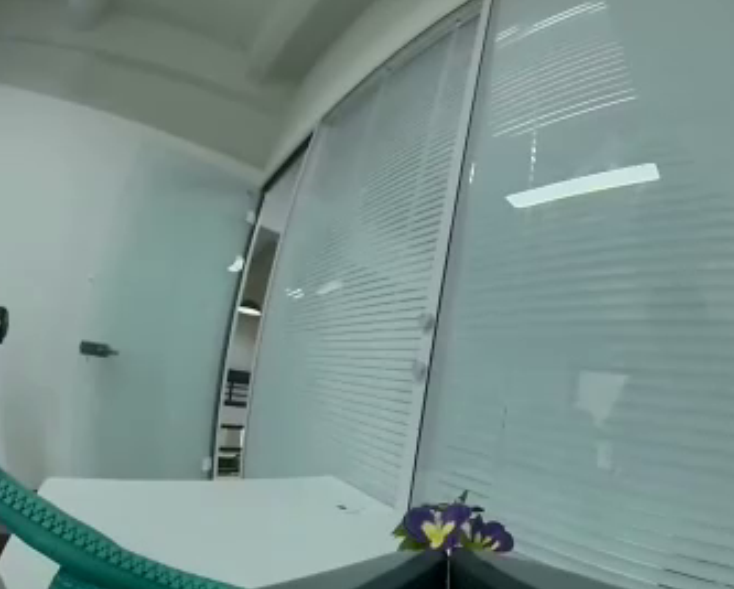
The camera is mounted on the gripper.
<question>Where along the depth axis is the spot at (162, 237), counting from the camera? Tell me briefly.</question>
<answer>Close to 83.9 inches.</answer>
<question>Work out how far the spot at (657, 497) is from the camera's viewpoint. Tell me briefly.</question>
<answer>Roughly 9.3 inches from the viewpoint.</answer>
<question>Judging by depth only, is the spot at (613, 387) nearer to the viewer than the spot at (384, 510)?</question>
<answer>yes</answer>
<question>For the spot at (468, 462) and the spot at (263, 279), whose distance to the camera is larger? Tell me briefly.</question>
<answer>Looks like the spot at (263, 279).</answer>
